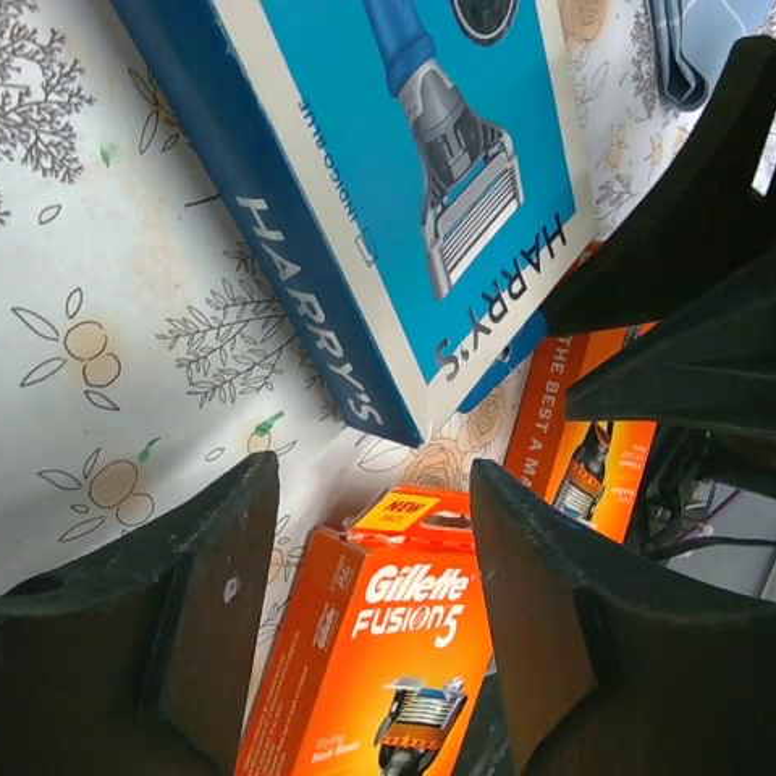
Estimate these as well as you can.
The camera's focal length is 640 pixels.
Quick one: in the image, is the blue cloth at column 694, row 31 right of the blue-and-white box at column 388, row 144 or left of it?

right

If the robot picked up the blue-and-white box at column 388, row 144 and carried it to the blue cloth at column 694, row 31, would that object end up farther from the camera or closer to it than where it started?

farther

